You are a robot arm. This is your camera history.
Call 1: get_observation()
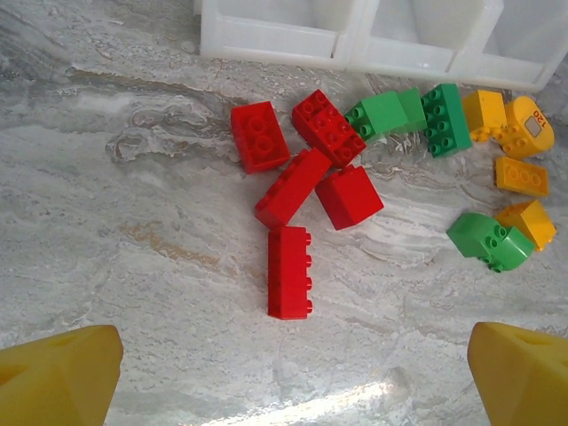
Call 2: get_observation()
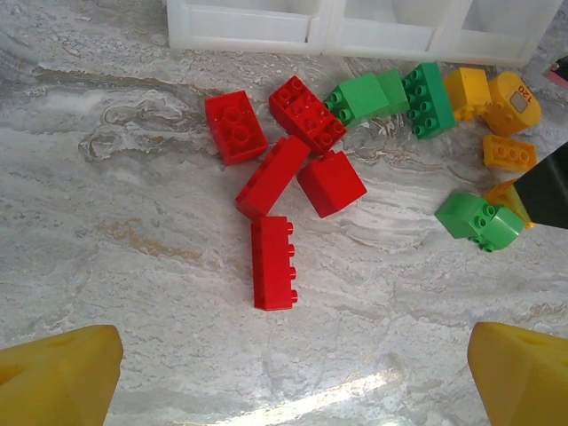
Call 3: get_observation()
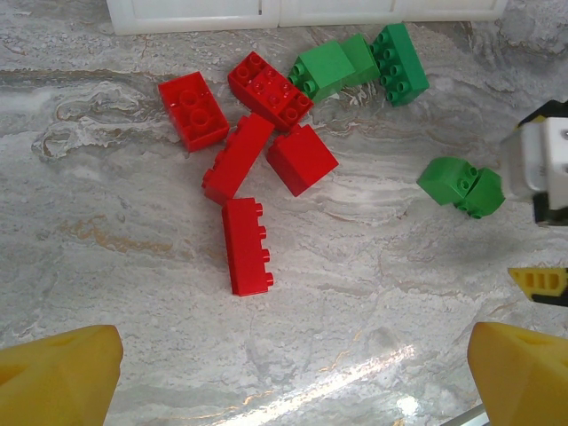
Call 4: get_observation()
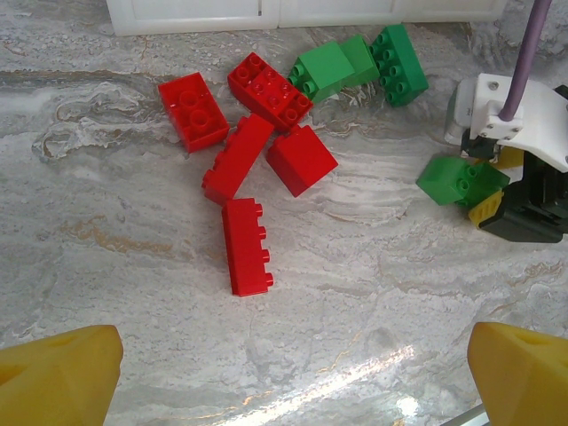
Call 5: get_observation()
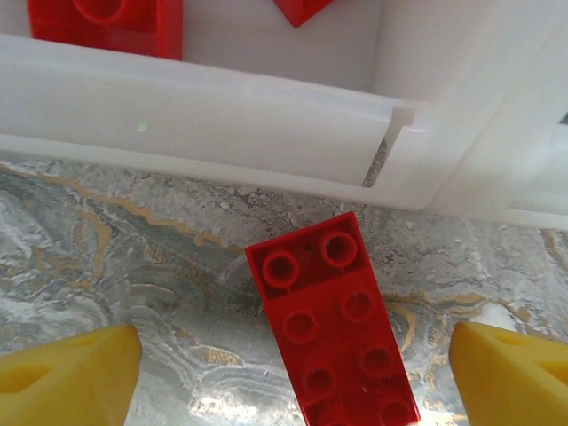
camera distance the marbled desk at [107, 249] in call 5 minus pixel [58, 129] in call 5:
0.038 m
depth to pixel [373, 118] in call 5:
0.069 m
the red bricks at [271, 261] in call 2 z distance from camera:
0.237 m
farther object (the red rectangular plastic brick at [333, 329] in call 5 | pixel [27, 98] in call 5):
the red rectangular plastic brick at [333, 329] in call 5
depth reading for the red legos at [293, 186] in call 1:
0.253 m
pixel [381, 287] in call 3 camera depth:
0.284 m
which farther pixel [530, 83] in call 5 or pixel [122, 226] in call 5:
pixel [122, 226] in call 5
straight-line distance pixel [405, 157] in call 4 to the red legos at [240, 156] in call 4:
0.160 m
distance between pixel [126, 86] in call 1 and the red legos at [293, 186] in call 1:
0.145 m
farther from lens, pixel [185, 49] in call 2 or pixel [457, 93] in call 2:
pixel [457, 93] in call 2
